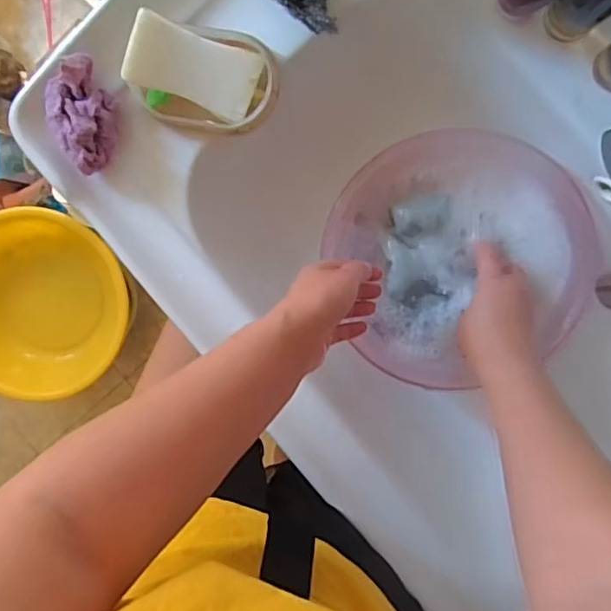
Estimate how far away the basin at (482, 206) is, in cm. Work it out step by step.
Edge pixels: (319, 254), (602, 254)
Actual size ≈ 27.2 cm
Apparent size = 602 − 319 = 283 px
Focal length ≈ 580 px
Depth = focal length × actual size ÷ apparent size = 580 × 27.2 ÷ 283 = 55.7 cm
